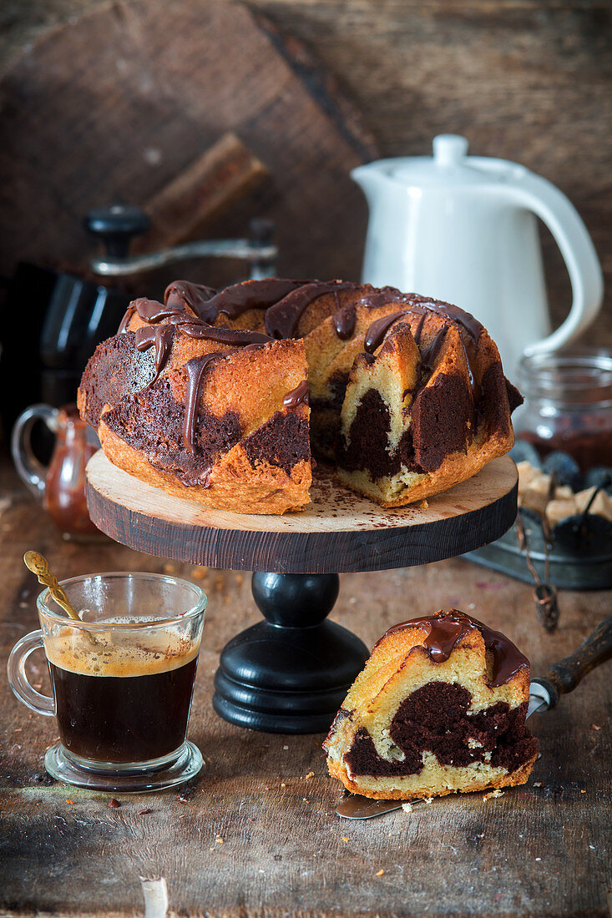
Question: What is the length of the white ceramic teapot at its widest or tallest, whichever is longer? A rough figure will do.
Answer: It's about 19cm long.

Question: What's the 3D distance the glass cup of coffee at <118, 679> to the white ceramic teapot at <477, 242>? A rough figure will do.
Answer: My estimate is 46cm.

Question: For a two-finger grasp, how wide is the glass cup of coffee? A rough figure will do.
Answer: 9cm or so.

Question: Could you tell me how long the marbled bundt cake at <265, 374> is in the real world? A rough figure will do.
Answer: 22cm end to end.

